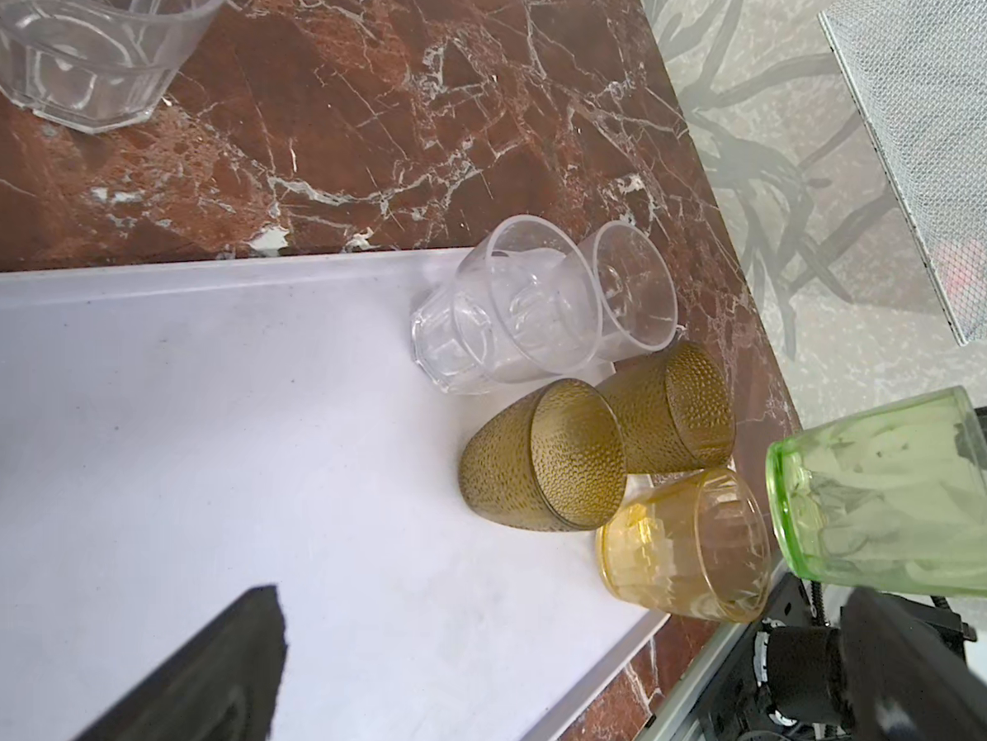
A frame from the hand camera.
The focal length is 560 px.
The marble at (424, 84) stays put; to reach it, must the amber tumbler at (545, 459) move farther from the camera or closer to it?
farther
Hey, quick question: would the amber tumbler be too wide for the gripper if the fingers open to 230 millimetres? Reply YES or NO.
NO.
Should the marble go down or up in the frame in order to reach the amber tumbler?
down
